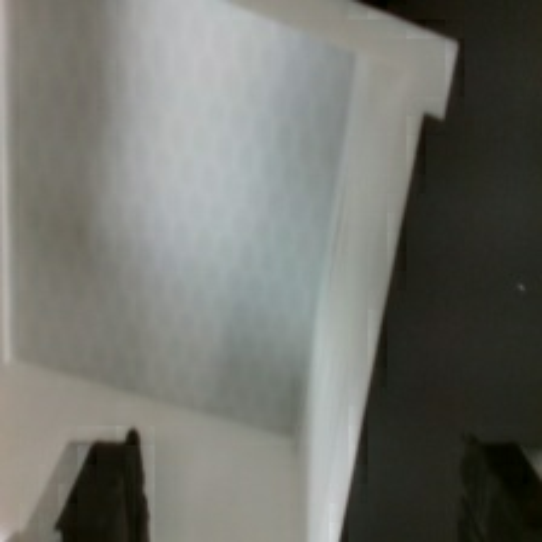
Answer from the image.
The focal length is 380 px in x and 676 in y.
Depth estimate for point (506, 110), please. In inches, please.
Around 4.4in.
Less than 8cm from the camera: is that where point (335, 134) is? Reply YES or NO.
NO.
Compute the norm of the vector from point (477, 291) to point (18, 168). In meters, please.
I get 0.143m.
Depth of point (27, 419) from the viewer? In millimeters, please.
It's roughly 114mm from the lens.
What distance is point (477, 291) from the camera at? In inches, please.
Maybe 4.9in.
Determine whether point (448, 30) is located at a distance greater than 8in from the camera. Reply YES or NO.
NO.
